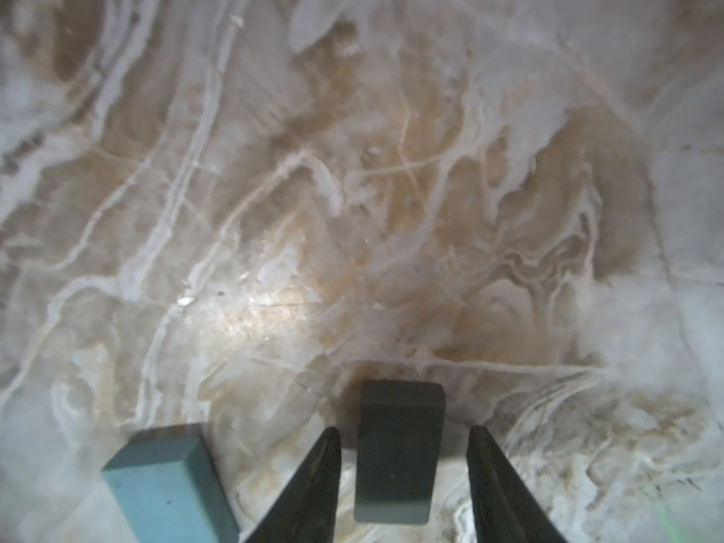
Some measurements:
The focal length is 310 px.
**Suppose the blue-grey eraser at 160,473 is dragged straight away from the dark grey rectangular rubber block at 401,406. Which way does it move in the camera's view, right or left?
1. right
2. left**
2. left

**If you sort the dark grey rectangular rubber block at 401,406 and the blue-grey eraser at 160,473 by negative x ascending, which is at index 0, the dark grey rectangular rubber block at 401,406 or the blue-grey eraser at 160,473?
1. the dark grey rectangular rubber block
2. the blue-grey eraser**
1. the dark grey rectangular rubber block

